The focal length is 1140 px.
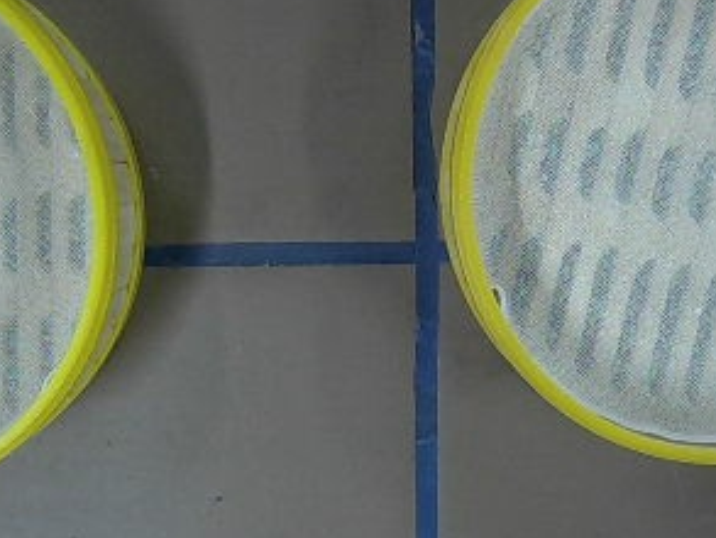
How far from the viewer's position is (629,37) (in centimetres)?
46.9

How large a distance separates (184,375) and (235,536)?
77 millimetres

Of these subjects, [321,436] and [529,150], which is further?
[321,436]

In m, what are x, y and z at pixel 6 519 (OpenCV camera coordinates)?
(-0.158, 0.113, 0.512)

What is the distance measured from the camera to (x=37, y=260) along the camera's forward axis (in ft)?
1.554

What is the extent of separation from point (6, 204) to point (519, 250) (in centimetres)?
21.1

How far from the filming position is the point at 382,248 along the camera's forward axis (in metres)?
0.502

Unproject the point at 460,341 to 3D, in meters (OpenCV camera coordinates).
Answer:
(0.046, 0.032, 0.505)

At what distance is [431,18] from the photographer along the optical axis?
49.5 centimetres

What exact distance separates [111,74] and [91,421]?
0.151 metres

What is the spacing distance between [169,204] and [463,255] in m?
0.138

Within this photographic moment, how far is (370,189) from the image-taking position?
19.70 inches

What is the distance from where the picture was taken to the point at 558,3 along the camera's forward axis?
1.523 ft

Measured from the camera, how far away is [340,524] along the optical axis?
511 millimetres

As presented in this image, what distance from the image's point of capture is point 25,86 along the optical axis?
46.6 centimetres

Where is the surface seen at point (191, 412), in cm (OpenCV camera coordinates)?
(-7.4, 6.4, 50.8)

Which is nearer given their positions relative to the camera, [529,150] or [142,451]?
[529,150]

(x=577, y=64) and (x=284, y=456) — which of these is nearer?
(x=577, y=64)

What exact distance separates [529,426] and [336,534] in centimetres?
10.1

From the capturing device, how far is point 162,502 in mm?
511

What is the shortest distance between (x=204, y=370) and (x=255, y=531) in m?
0.077
